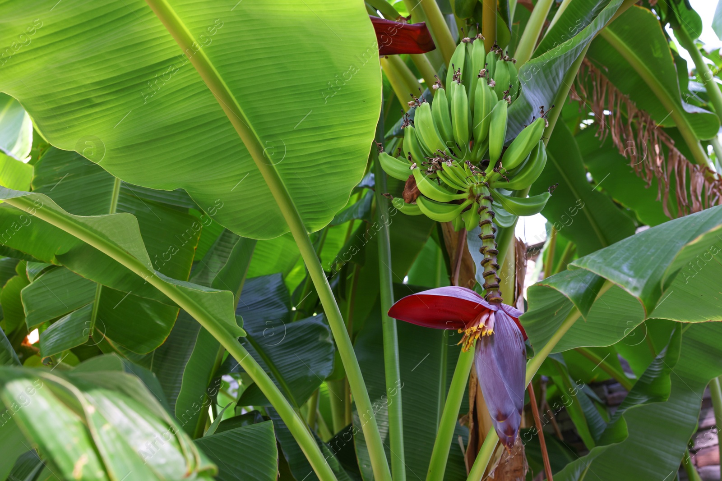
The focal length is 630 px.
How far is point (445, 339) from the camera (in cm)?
158.3
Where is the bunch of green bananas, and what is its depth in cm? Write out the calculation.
Position in the image: (470, 144)
Opposite edges: (458, 229), (480, 36)
Size in pixels = √((480 - 458)² + (229 - 36)²) = 194 px
Physical size ≈ 36.0 cm
Distance from the camera = focal length · physical size / size in pixels = 630 · 36.0 / 194 = 116.9 cm
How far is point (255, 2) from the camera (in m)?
1.023
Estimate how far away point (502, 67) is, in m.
1.220
